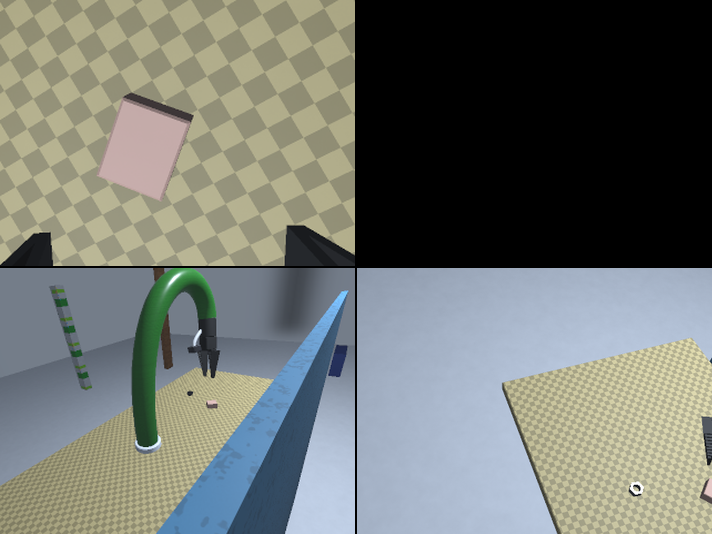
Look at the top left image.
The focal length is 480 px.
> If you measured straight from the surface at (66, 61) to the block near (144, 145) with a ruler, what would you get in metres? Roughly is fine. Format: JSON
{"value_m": 0.06}
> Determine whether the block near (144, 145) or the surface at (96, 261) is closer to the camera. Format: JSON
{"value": "block near (144, 145)"}
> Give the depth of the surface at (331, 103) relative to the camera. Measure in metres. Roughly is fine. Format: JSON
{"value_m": 0.24}
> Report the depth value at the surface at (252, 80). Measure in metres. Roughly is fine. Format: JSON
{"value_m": 0.24}
